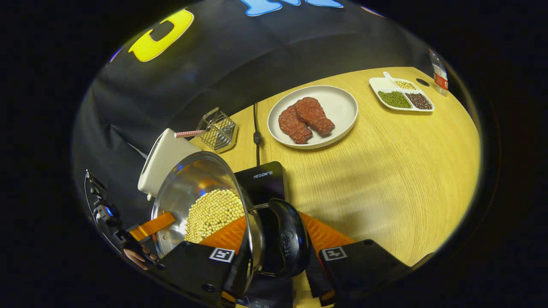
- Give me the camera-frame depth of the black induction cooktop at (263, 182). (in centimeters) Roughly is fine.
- The camera is 20cm from the black induction cooktop at (263, 182).
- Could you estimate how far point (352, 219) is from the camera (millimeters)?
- Estimated at 158mm.
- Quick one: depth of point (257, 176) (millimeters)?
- Its depth is about 211mm.
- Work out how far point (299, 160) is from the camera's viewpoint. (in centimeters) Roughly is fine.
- Somewhere near 26cm.
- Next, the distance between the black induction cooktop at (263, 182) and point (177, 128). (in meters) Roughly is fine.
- My estimate is 0.57m.
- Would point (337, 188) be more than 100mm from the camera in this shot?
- yes
